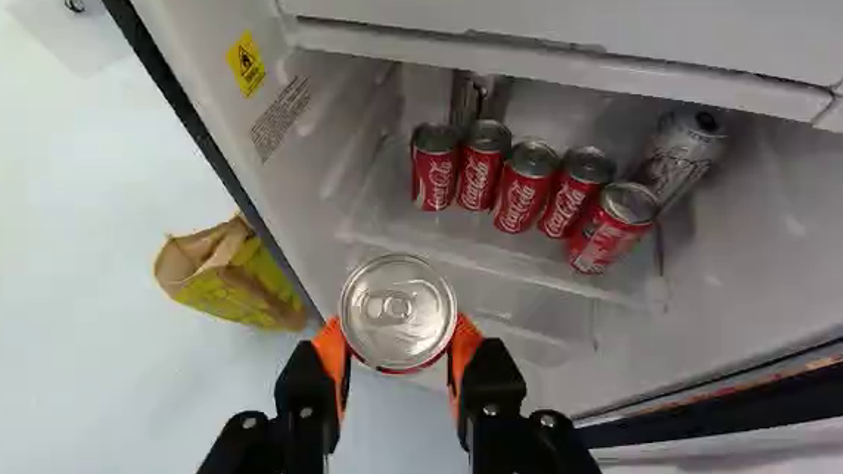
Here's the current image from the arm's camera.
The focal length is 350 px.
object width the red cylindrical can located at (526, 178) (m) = 0.054
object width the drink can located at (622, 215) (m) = 0.054
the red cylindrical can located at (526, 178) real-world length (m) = 0.104
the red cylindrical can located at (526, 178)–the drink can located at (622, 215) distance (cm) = 9.7
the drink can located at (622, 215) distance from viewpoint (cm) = 33.3
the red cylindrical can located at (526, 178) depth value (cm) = 37.5
